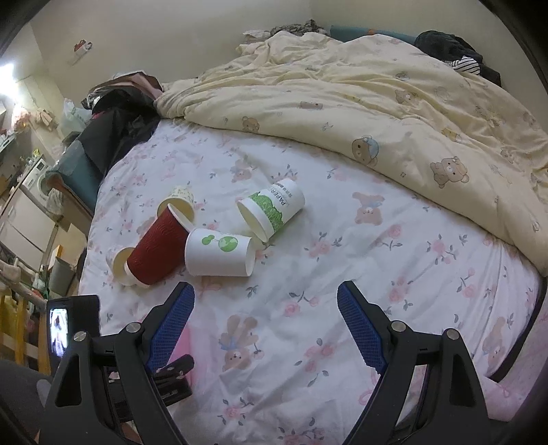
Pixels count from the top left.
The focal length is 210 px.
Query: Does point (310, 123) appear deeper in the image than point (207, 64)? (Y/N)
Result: N.
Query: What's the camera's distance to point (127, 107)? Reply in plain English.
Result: The image puts point (127, 107) at a depth of 824 millimetres.
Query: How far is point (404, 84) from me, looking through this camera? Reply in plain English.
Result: The image puts point (404, 84) at a depth of 350 millimetres.
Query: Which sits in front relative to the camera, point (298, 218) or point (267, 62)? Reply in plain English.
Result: Measured from the camera, the closer of point (298, 218) and point (267, 62) is point (298, 218).
